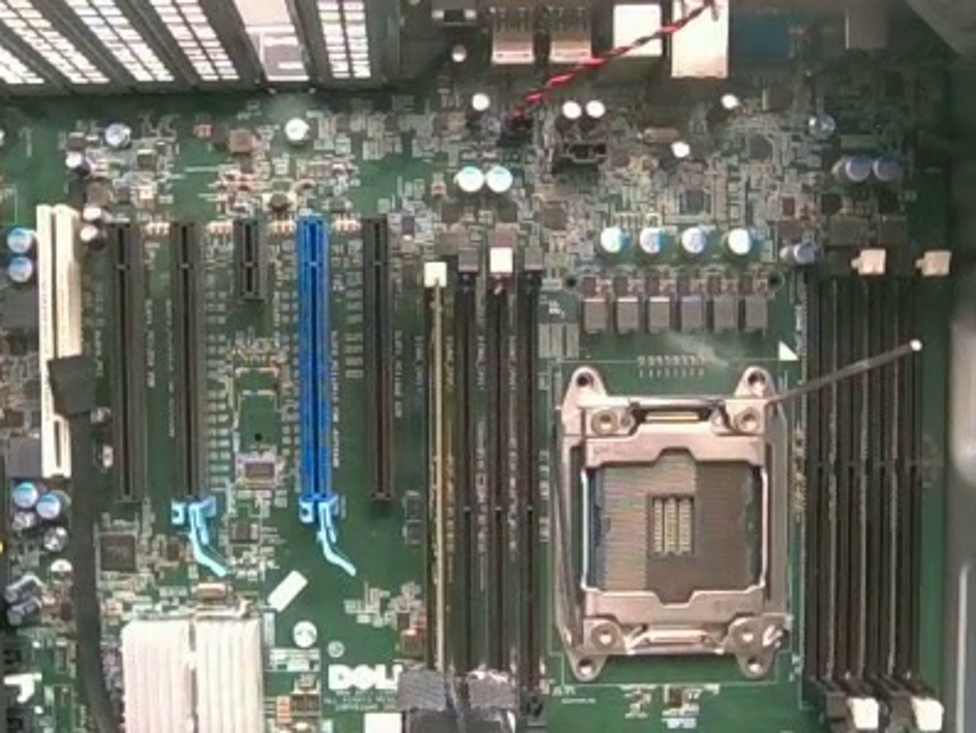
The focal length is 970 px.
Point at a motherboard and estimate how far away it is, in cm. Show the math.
Location: (447, 354)
Opposite edges: (7, 468), (943, 435)
Apparent span = sqrt((943 - 7)**2 + (468 - 435)**2) = 937 px
Real span ~ 31.3 cm
Distance from the camera = focal length * real span / apparent span = 970 * 31.3 / 937 = 32.4 cm
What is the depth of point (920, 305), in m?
0.319
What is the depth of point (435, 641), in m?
0.321
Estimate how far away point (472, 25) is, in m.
0.301
